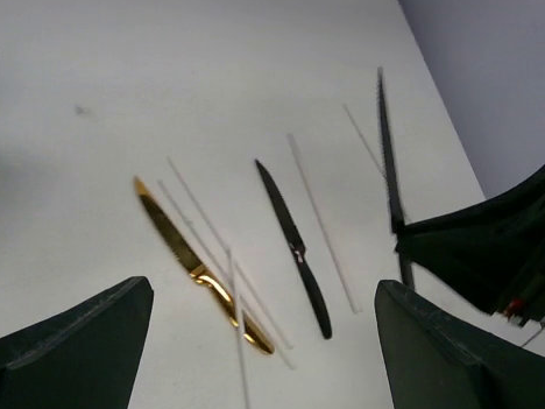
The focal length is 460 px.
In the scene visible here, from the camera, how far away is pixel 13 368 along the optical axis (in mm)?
74

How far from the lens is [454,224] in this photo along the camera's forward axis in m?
0.302

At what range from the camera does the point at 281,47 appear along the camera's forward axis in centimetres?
62.2

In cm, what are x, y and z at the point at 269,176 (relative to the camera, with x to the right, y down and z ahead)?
(-0.3, -3.1, 52.6)

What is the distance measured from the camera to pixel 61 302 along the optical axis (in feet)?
1.191

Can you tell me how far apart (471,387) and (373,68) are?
0.703 m

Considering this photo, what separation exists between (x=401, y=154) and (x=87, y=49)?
0.447m

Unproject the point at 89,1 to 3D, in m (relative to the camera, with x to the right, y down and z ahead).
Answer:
(-0.189, -0.208, 0.483)

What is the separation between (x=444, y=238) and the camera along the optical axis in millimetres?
297

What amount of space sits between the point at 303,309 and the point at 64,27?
373mm

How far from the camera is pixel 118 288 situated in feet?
0.428

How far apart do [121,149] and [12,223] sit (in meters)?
0.120

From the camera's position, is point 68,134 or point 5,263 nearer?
point 5,263

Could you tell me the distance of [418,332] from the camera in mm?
101

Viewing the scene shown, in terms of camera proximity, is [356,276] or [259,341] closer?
[259,341]

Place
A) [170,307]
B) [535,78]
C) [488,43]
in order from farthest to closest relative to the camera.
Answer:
[488,43] → [535,78] → [170,307]

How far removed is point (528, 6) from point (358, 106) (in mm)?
329

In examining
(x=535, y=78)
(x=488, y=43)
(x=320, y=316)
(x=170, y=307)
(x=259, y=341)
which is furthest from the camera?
(x=488, y=43)

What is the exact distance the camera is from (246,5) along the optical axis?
613 millimetres

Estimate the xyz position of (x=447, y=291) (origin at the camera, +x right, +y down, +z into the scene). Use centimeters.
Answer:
(24.6, 12.3, 62.6)

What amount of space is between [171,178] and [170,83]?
113mm

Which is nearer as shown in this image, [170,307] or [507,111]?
[170,307]

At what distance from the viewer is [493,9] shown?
0.762m
